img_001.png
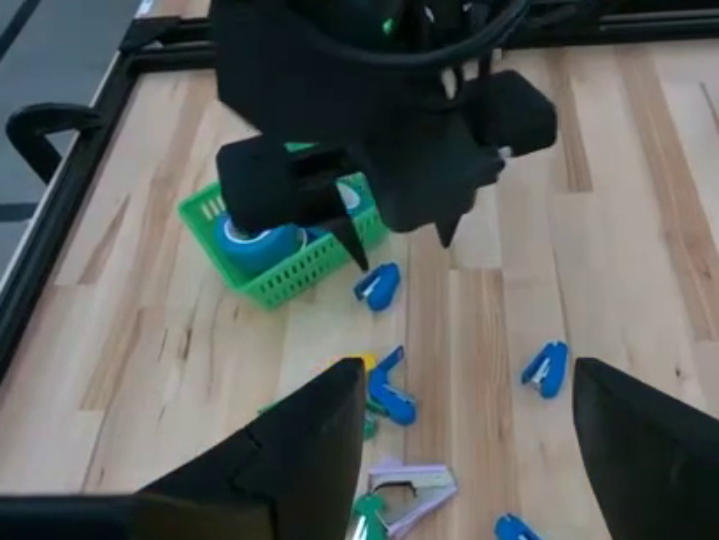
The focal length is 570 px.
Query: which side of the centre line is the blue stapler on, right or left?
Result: right
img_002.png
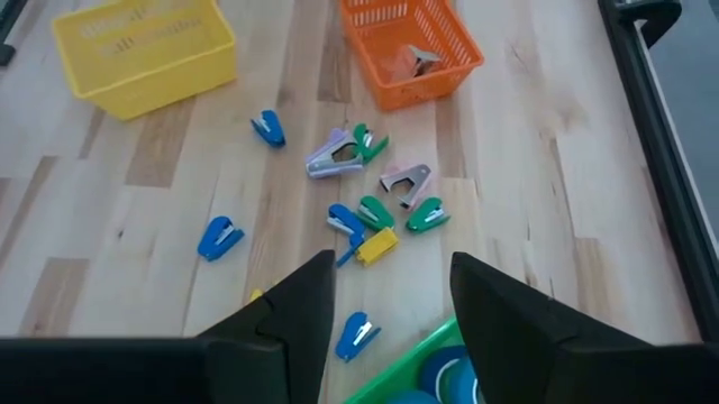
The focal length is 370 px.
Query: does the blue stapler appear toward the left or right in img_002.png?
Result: left
